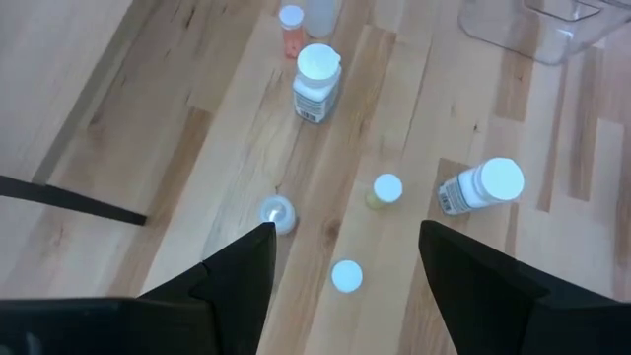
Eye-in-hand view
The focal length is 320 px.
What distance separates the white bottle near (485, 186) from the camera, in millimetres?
276 millimetres
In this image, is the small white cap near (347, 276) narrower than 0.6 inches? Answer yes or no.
no
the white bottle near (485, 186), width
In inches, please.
1.5 inches
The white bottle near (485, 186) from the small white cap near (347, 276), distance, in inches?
5.6 inches
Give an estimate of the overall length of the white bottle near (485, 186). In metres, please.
0.086 metres
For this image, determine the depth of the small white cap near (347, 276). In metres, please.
0.273 metres
